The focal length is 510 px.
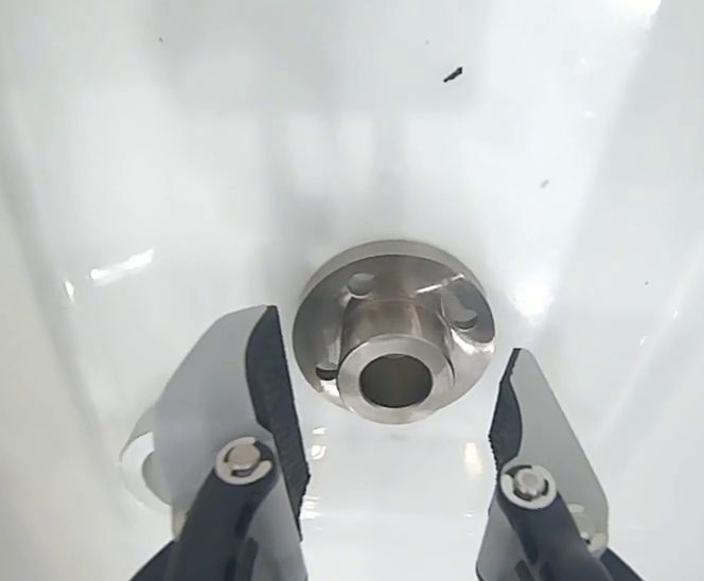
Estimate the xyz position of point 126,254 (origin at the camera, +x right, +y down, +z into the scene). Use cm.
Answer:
(-5.8, -0.9, 13.6)

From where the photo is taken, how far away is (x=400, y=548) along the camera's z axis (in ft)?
0.66

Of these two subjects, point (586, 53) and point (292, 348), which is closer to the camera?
point (586, 53)

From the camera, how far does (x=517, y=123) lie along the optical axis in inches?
4.60

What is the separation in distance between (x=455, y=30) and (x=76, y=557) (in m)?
0.24

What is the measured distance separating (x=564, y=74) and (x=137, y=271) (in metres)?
0.11

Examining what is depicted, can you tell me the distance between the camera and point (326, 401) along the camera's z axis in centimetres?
15.6

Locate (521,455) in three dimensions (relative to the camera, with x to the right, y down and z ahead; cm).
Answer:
(3.2, 3.1, 9.0)

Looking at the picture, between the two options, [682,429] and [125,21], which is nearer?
[125,21]

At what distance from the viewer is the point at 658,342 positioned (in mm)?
146

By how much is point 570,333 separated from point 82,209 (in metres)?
0.14

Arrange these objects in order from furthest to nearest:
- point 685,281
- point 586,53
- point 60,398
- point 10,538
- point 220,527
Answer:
point 10,538, point 60,398, point 685,281, point 586,53, point 220,527

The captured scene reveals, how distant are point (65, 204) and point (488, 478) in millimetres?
156

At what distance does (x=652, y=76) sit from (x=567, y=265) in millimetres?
47

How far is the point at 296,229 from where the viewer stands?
0.428 ft

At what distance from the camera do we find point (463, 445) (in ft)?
0.55

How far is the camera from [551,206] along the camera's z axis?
126mm

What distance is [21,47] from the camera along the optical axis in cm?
11.4

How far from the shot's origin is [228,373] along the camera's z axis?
100 mm

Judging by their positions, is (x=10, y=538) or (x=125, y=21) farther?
(x=10, y=538)

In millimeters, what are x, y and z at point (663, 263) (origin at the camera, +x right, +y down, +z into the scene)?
(84, -8, 133)

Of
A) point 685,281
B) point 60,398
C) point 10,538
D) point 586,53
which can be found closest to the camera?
point 586,53

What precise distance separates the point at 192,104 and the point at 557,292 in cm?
10.2
